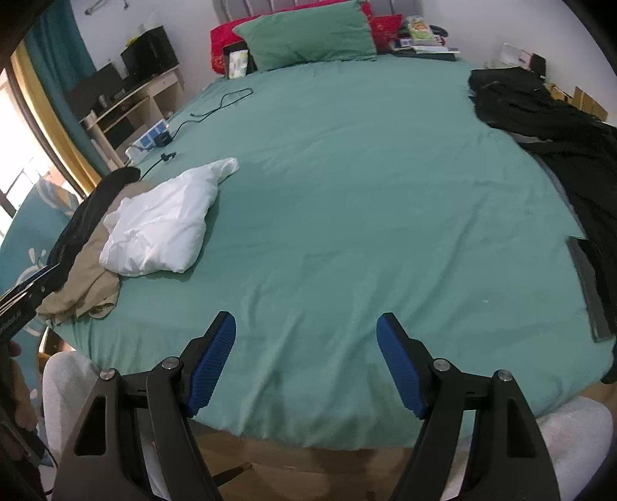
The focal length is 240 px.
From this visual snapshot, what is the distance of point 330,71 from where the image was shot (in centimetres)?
69.6

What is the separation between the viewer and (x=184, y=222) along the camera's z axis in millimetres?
278

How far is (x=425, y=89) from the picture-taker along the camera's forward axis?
1.617 feet

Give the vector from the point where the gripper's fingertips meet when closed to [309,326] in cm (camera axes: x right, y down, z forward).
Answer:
(-0.1, 3.0, 8.6)

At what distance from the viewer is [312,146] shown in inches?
15.31

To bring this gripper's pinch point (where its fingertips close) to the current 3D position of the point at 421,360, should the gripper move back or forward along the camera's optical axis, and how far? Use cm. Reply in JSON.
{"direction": "back", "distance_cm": 5.4}

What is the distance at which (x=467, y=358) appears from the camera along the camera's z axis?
6.42 inches

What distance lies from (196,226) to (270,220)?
0.328 ft

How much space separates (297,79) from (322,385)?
3.046ft

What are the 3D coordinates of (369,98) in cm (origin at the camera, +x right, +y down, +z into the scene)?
(15.0, -39.0, 48.2)

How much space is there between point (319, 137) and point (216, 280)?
31.4cm

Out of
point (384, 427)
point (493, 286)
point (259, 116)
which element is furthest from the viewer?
point (259, 116)

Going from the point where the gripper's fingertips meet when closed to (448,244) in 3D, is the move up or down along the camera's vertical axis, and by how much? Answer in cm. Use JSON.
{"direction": "up", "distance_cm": 4.9}

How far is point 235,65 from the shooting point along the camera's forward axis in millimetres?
959

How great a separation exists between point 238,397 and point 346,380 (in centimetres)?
10.2

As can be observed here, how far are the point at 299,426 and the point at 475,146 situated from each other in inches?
19.21

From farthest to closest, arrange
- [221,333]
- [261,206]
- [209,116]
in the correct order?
[209,116] > [261,206] > [221,333]

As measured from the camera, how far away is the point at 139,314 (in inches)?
10.39

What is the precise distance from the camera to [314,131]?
419 millimetres

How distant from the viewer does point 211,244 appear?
0.303 meters

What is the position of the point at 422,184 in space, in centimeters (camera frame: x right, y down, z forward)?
(15.6, -9.9, 28.9)

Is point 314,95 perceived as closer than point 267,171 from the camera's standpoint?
No

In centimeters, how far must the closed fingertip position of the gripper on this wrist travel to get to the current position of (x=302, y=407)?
10.4

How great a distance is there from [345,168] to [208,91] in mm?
1095

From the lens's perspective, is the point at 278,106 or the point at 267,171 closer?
the point at 267,171

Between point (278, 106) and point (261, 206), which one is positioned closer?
point (261, 206)

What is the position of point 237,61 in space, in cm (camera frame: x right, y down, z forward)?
(-39.4, -107.9, 93.8)
